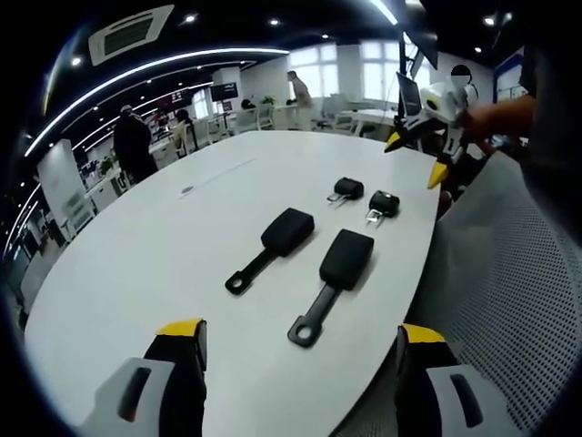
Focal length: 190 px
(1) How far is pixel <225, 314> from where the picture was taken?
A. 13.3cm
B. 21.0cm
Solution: B. 21.0cm
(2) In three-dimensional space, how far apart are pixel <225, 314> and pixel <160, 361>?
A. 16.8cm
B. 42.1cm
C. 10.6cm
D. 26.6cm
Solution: A. 16.8cm
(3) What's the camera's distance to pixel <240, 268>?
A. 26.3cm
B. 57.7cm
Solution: A. 26.3cm
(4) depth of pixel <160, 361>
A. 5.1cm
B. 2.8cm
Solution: A. 5.1cm
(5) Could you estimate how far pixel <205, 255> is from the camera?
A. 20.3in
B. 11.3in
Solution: B. 11.3in
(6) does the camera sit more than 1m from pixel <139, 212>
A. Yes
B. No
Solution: B. No
